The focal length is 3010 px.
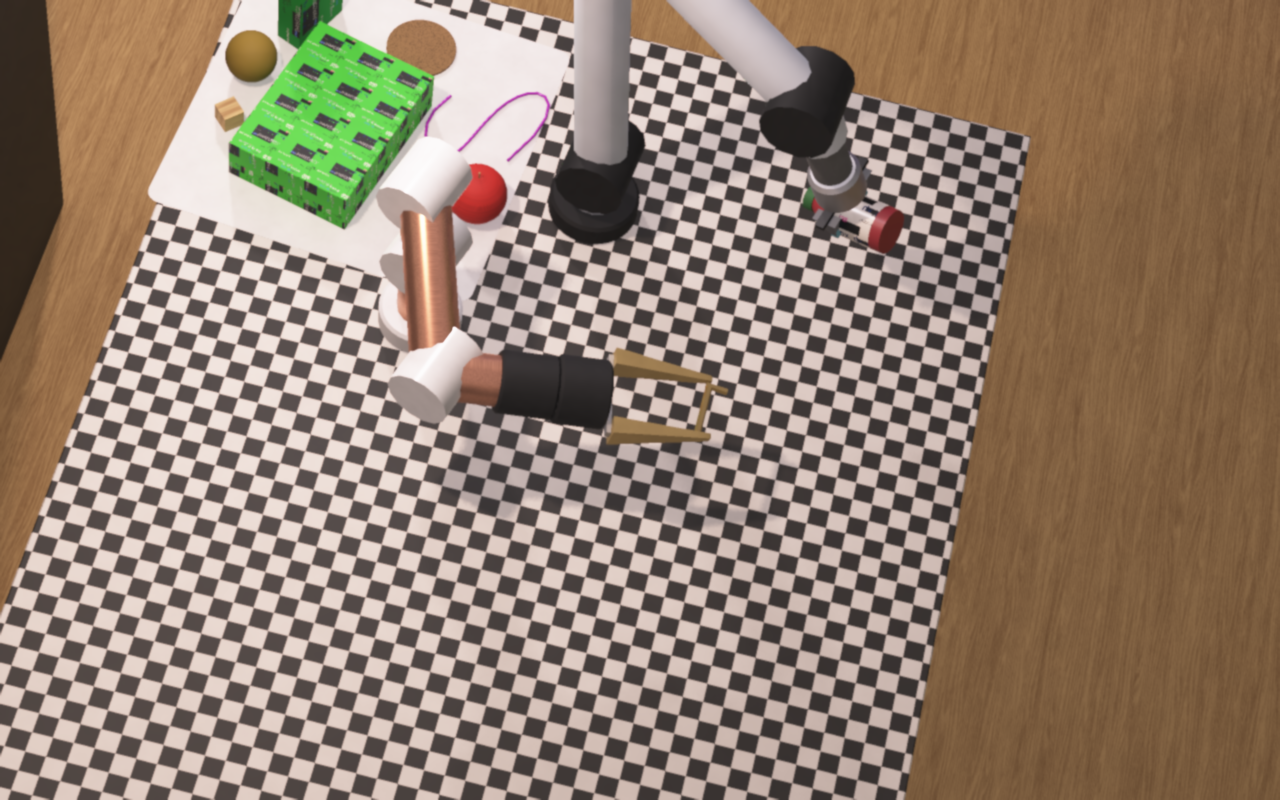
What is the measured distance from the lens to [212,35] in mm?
4819

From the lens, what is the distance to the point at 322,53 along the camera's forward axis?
3810 millimetres

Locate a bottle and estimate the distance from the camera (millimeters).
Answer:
[866,222], 3604 millimeters

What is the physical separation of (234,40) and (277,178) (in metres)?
0.21

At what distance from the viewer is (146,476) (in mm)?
3546

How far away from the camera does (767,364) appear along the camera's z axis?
372.5 centimetres

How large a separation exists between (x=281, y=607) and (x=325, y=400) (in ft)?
0.93

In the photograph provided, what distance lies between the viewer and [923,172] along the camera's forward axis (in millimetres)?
3903

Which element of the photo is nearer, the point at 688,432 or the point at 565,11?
the point at 688,432

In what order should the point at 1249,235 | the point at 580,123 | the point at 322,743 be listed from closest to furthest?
the point at 322,743 → the point at 580,123 → the point at 1249,235

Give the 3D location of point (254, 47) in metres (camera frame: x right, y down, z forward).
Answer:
(-0.486, -0.445, 3.802)

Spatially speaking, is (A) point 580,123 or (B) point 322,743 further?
(A) point 580,123

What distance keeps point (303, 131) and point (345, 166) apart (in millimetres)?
73

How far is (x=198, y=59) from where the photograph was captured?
479.2 centimetres

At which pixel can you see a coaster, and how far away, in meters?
[422, 45], 3.910 meters

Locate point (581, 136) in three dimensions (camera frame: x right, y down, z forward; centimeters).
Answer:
(-7.1, -31.9, 364.7)

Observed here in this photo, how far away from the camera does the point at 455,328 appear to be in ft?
11.22

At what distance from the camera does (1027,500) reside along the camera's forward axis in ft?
14.93

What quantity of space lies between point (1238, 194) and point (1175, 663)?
873 mm
